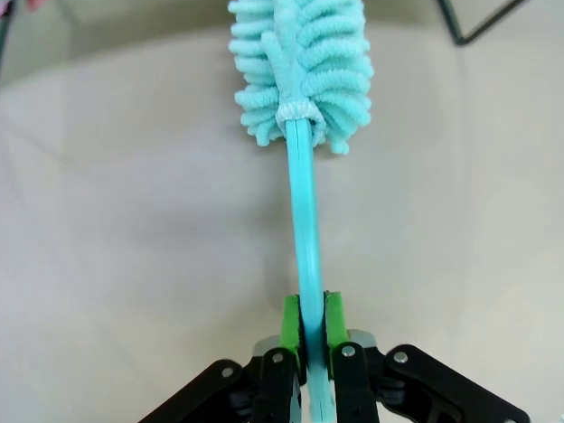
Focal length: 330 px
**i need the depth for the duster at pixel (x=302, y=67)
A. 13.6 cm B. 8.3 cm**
A. 13.6 cm

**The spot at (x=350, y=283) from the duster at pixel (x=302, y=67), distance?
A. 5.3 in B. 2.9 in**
A. 5.3 in

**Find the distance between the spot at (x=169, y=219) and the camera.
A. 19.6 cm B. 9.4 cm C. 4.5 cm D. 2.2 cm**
A. 19.6 cm

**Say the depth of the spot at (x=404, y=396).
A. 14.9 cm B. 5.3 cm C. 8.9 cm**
C. 8.9 cm

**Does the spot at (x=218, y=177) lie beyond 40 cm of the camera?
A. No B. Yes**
A. No

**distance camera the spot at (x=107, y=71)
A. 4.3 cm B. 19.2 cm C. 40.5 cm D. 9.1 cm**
B. 19.2 cm

